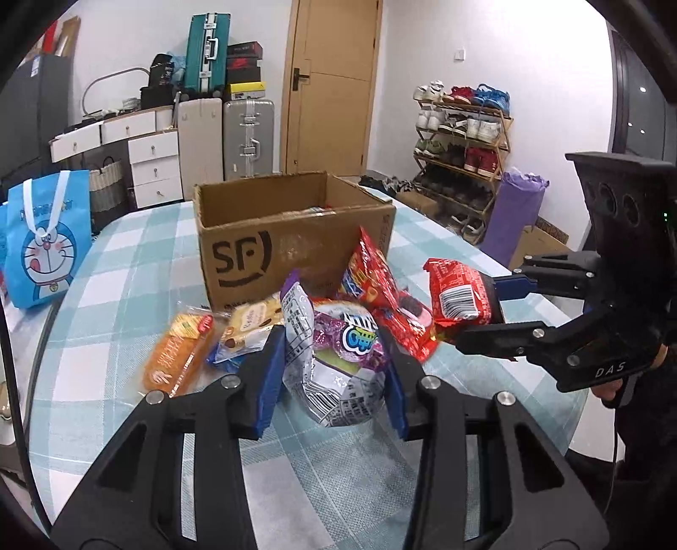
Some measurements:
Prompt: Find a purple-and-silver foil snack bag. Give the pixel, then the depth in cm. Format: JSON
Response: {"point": [339, 364], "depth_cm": 10}

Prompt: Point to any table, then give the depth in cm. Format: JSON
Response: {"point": [127, 296], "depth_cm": 25}

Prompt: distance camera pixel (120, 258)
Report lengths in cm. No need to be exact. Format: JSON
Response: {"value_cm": 32}

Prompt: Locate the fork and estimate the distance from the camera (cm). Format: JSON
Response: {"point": null, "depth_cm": null}

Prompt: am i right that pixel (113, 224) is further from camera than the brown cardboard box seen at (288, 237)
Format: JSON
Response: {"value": true}

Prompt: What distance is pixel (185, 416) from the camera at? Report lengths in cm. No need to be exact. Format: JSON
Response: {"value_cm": 6}

